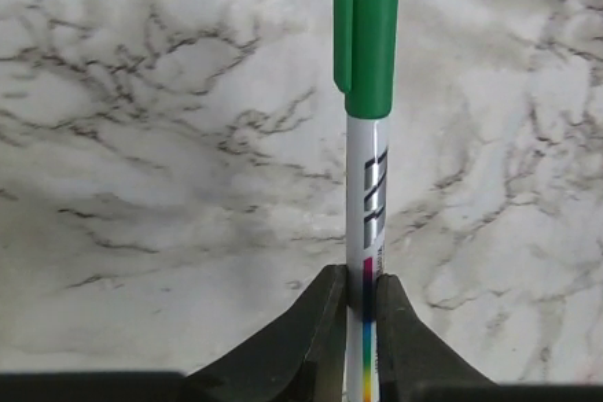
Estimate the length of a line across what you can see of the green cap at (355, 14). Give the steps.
Real span ≈ 1.3 cm
Opposite edges: (334, 14), (396, 14)
Span in pixels = 396 - 334 = 62 px
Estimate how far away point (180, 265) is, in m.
0.168
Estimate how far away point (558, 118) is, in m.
0.247
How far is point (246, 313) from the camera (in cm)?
18.9
